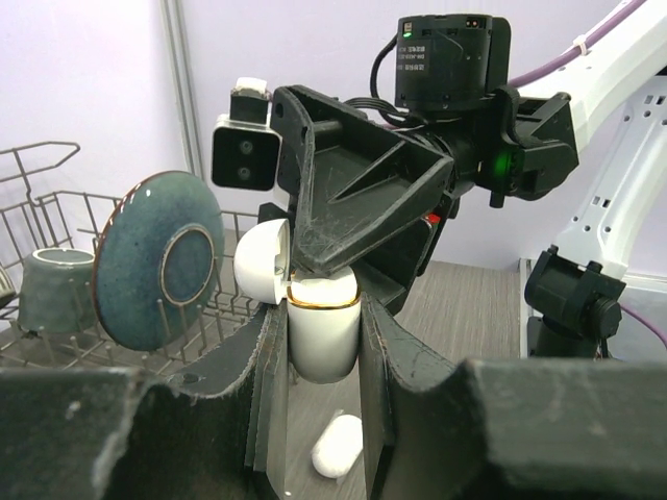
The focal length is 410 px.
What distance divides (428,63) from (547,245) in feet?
2.021

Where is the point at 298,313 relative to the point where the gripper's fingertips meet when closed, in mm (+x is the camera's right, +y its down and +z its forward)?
(-6, -2, -38)

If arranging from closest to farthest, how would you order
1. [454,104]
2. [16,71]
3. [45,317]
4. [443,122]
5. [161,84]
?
[454,104], [443,122], [45,317], [16,71], [161,84]

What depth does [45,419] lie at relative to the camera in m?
0.032

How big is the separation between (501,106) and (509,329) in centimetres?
39.8

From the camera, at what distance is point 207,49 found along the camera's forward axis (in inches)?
32.05

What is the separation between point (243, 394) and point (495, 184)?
255 millimetres

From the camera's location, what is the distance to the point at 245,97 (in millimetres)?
244

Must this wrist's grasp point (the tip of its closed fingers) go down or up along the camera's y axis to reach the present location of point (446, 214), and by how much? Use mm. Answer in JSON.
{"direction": "up", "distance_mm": 37}

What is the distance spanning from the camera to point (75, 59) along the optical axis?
2.125ft

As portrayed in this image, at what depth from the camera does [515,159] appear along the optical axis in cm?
26.2

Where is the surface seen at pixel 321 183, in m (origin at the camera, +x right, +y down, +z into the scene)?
(-0.005, -0.027, 0.161)

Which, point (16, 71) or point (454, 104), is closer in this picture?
point (454, 104)

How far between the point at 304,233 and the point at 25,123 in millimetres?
670

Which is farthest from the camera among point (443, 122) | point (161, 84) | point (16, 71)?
point (161, 84)

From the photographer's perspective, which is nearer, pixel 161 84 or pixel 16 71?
pixel 16 71

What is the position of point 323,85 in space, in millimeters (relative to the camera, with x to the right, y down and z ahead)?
(-20, -310, 760)

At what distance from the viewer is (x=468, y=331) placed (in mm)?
572

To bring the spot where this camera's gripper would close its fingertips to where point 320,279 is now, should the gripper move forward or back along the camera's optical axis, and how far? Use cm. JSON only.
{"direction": "back", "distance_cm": 2.9}

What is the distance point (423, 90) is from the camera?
0.239 metres

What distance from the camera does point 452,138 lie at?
25.6 cm

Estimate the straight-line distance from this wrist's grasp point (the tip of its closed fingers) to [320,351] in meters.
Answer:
0.039

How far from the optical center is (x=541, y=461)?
0.030m

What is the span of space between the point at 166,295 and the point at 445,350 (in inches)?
13.78

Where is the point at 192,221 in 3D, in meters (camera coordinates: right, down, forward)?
(-0.161, -0.035, 0.461)

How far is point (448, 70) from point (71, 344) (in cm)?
52.6

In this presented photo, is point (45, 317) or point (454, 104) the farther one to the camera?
point (45, 317)
